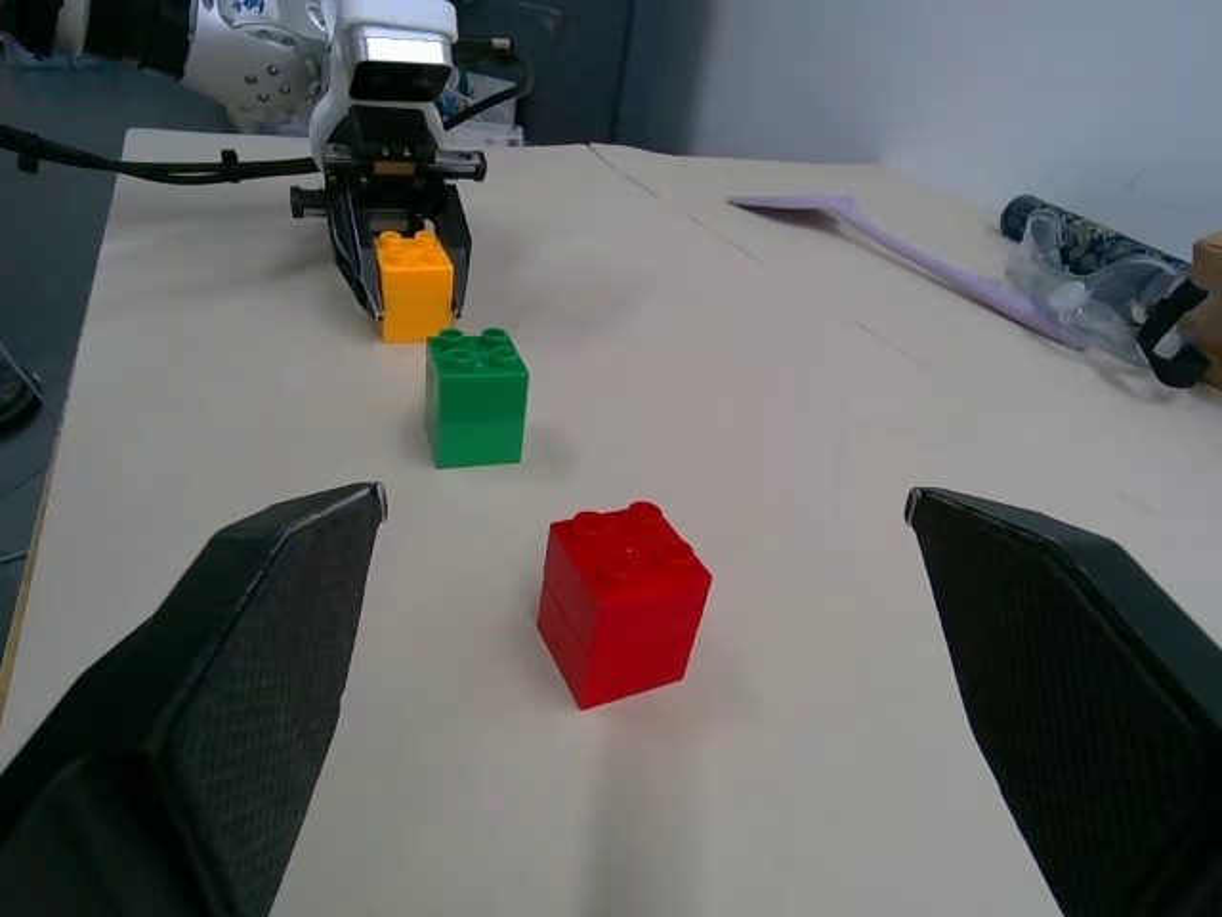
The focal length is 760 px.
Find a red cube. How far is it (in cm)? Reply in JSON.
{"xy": [625, 600], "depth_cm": 17.6}
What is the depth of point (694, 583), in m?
0.182
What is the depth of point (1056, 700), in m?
0.070
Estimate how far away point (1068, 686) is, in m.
0.069
